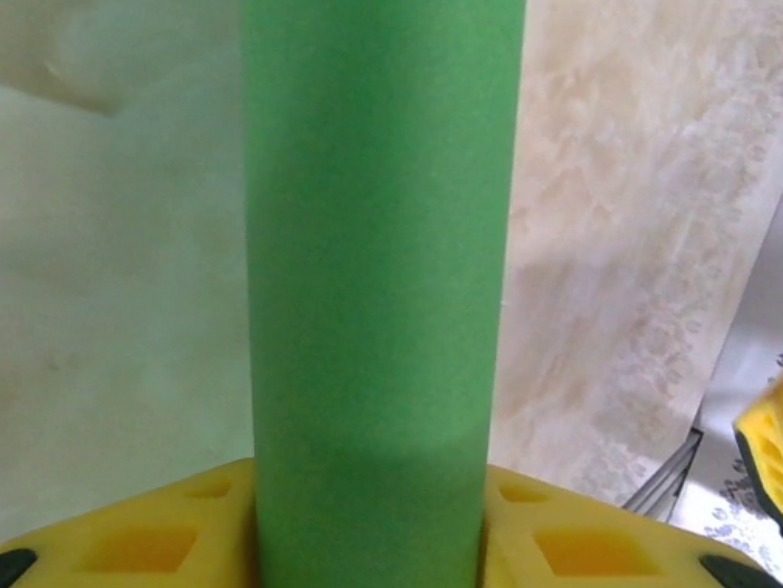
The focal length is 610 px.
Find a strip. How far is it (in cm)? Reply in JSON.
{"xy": [375, 202], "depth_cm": 6.5}
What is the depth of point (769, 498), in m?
0.197
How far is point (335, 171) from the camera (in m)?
0.064
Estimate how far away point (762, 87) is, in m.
0.346
